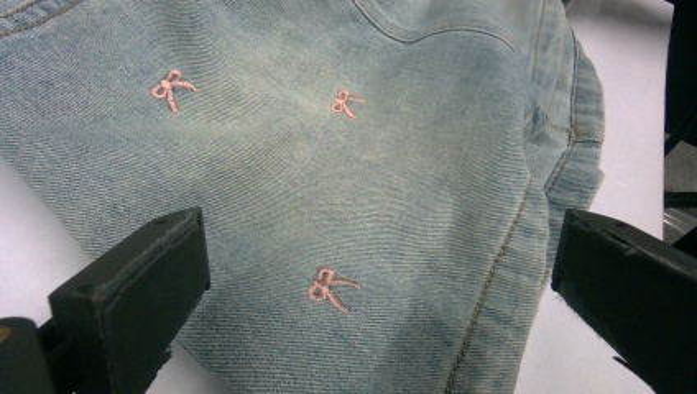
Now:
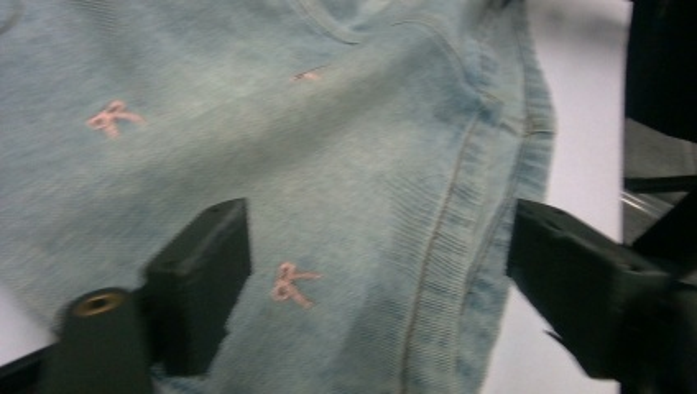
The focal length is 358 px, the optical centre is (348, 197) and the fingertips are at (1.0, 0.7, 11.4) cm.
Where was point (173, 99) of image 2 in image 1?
[224, 70]
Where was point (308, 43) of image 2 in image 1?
[351, 31]
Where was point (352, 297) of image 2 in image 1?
[394, 311]
